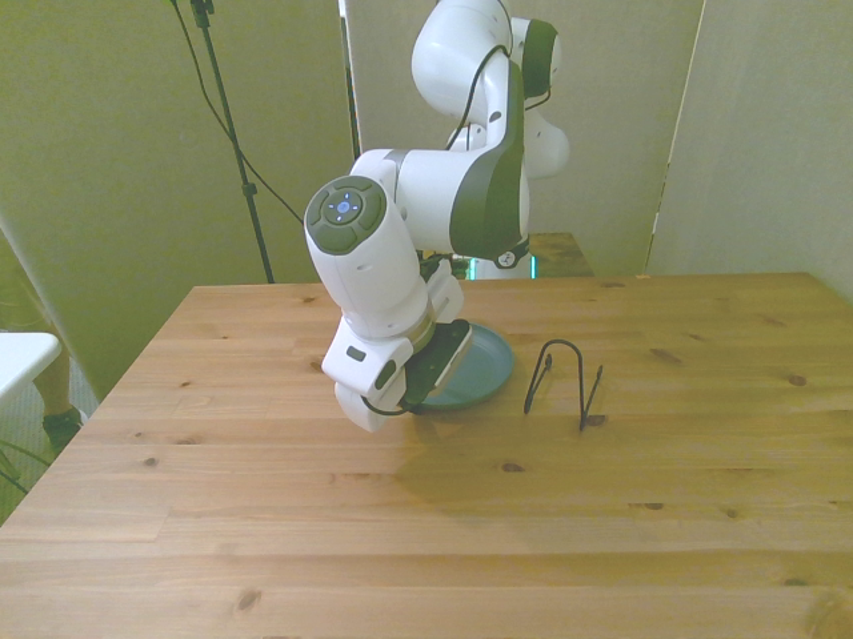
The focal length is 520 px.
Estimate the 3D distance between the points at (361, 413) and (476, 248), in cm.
20.5
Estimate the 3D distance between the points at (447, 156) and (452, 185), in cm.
3.6
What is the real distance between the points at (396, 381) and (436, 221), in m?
0.195
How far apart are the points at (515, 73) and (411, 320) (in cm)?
28.7
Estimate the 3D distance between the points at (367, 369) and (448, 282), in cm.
14.9
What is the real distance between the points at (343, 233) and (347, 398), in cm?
19.6
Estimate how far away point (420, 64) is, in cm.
60.1
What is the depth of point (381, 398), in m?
0.560
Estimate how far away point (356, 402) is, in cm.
52.7
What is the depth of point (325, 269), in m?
0.426
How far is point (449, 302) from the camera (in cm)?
61.3
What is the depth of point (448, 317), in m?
0.625
